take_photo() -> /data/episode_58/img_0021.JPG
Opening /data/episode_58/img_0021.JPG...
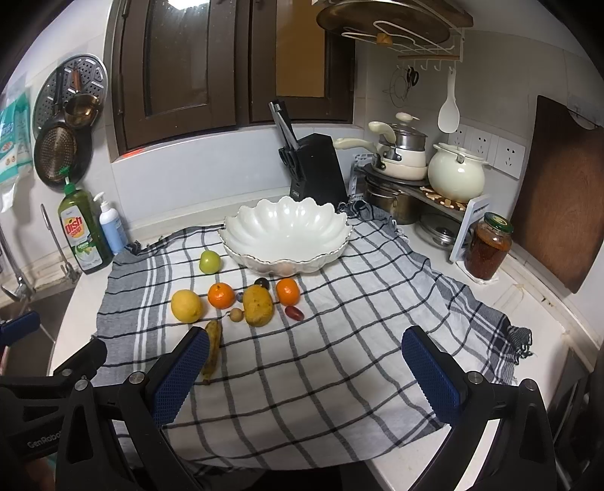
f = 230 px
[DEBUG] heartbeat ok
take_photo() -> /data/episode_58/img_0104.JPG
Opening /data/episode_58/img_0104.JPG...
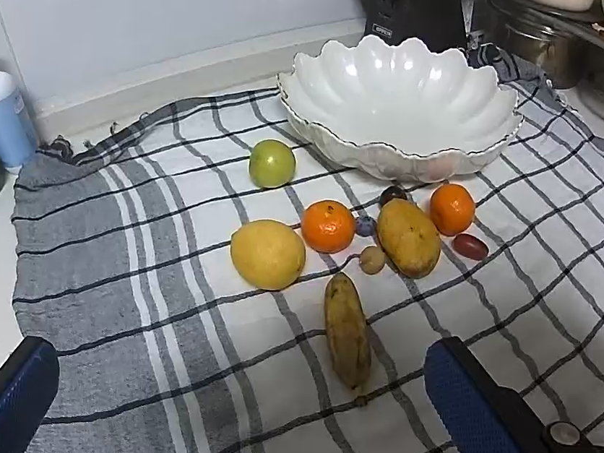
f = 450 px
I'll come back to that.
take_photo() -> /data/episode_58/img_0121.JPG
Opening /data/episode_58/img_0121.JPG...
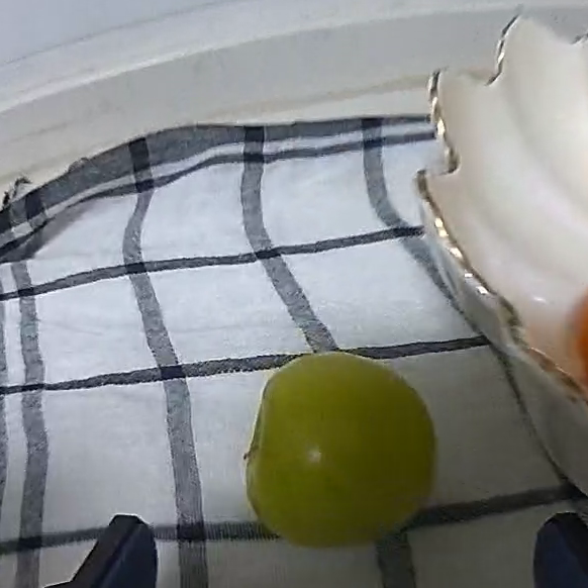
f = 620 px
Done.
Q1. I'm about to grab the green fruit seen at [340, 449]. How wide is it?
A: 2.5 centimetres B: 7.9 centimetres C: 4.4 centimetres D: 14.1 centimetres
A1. C

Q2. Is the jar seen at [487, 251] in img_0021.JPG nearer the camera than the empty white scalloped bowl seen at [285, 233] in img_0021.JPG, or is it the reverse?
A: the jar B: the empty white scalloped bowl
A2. A

